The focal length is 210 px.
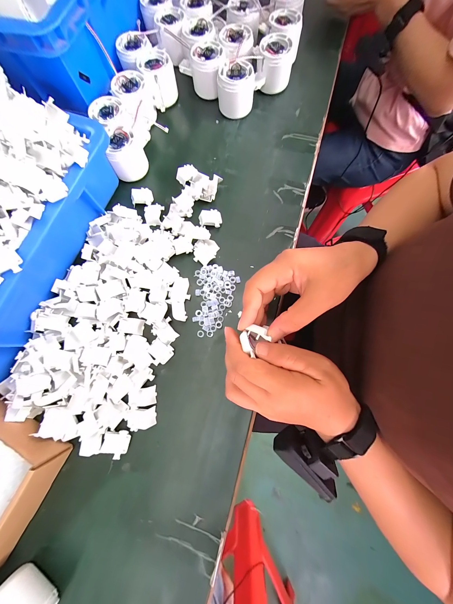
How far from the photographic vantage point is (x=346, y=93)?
613 millimetres

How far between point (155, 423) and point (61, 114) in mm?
398

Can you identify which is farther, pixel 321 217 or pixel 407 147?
pixel 321 217

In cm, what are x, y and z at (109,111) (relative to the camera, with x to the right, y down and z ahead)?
(-17.4, -28.4, 31.1)

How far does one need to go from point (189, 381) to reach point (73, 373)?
0.450ft

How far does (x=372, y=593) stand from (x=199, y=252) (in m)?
1.457

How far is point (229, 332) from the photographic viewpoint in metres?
0.216

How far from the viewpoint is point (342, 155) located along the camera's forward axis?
589 mm

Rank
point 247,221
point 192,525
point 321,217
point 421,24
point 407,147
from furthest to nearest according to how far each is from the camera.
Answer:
point 321,217, point 407,147, point 421,24, point 247,221, point 192,525

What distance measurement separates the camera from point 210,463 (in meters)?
0.245

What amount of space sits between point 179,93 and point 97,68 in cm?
12.7

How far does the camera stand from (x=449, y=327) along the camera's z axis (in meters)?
0.165

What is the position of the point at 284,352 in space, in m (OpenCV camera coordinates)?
(0.052, 0.045, 0.188)

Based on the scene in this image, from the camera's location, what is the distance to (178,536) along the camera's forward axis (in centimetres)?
22.7

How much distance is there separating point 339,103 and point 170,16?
0.521 metres

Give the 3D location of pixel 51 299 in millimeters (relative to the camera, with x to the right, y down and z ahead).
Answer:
(-231, -3, 275)

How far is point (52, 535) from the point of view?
24.0cm

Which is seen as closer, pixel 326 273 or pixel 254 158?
pixel 326 273

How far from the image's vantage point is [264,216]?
0.319 meters

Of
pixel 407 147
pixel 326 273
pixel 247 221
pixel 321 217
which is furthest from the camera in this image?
pixel 321 217

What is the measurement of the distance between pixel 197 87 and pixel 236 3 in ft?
0.485

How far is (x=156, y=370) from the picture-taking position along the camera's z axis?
272mm

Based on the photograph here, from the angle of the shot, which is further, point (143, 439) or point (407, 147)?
point (407, 147)
